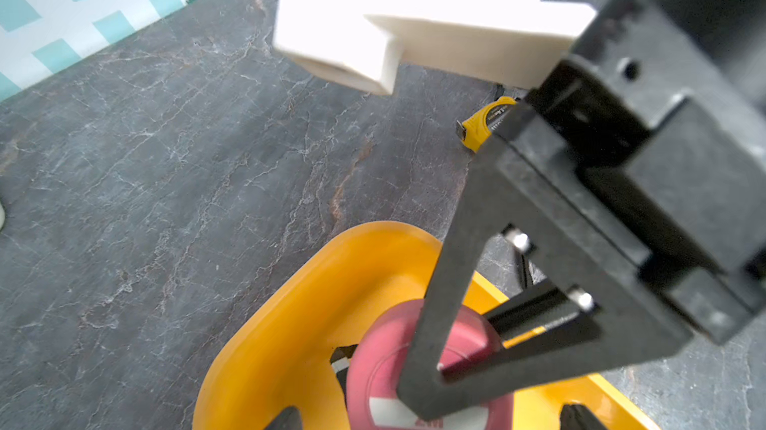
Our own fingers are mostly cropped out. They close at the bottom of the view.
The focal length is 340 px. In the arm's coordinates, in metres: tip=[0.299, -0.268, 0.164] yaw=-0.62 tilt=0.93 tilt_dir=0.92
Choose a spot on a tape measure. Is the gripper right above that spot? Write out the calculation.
Tape measure: pixel (475, 130)
Spot straight below the gripper: (426, 426)
Offset right in the picture: about 0.048 m
Offset up in the picture: about 0.212 m
Picture right, in the arm's axes = (cos(yaw), sin(yaw)) = (cos(-0.62), sin(-0.62)) = (0.814, -0.581)
Picture up, in the arm's axes = (-sin(yaw), cos(yaw)) = (0.581, 0.814)
Move = offset right * picture right + offset up * picture up = 0.048 * (0.814, -0.581) + 0.212 * (0.581, 0.814) = (0.162, 0.145) m
Goal = tip + move = (0.299, -0.268) + (0.162, 0.145) = (0.461, -0.123) m
Length of the move = sqrt(0.162^2 + 0.145^2) = 0.217 m
Lined up (within 0.02 m)? 0.217 >= 0.02, so no
